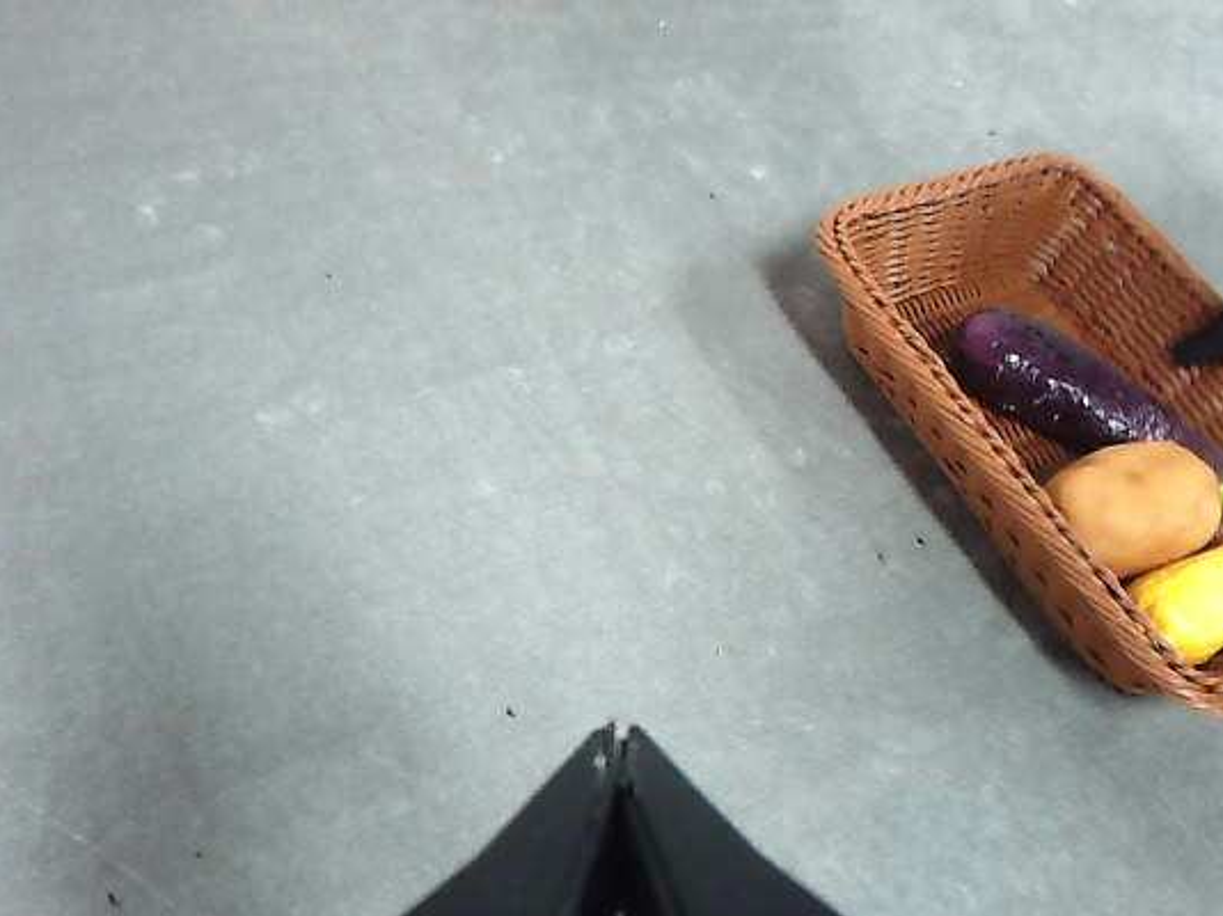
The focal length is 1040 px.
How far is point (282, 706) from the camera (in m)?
0.39
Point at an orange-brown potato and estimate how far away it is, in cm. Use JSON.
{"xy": [1134, 504], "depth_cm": 43.8}
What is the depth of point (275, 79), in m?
0.57
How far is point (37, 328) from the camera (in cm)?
45.6
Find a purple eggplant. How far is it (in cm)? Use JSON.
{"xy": [1059, 378], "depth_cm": 49.6}
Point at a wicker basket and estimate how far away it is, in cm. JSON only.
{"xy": [944, 436], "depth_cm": 47.6}
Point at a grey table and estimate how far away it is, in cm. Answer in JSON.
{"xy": [326, 459], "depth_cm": 44.9}
